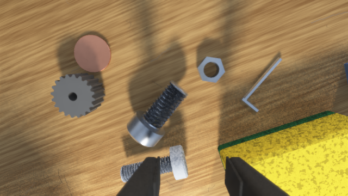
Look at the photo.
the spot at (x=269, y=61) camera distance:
126mm.
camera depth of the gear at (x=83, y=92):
115mm.
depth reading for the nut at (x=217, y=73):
121mm.
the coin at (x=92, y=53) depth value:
125mm.
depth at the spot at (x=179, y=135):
137mm.
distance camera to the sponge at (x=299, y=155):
106mm.
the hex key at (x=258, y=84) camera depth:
126mm.
